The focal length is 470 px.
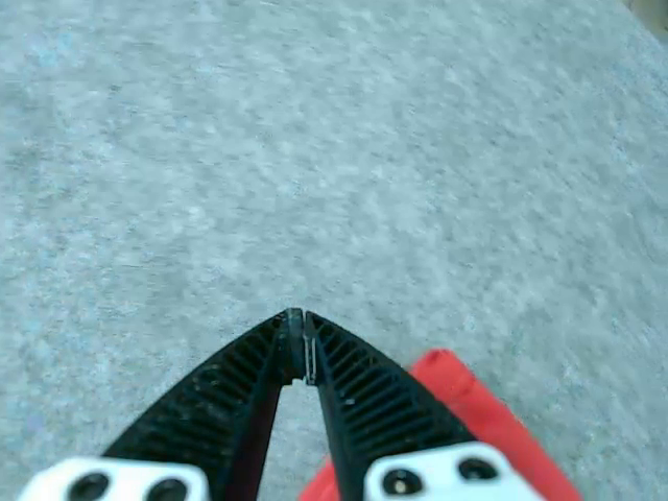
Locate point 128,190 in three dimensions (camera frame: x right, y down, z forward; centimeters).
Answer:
(-9.0, -2.6, 22.2)

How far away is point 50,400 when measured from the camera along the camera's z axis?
19.3cm

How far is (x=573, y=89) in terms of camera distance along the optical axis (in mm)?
279

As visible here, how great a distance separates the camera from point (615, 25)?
299 millimetres

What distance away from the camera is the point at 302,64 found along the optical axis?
0.842ft

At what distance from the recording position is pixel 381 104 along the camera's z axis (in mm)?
256

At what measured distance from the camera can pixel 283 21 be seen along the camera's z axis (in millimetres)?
263

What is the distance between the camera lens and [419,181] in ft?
0.808

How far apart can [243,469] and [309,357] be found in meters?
0.034

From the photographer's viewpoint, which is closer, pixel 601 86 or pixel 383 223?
pixel 383 223

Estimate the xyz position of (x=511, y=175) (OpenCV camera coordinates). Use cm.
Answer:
(10.2, -3.7, 25.5)

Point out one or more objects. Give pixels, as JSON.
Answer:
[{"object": "red shirt", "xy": [464, 403]}]

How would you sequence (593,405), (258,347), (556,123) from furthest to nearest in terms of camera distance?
(556,123) > (593,405) > (258,347)

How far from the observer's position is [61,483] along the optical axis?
0.071 meters

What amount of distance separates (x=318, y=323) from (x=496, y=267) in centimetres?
14.8

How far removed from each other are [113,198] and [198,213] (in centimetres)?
3.9

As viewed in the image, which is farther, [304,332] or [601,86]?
[601,86]

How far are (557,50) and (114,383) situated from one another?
30.0cm
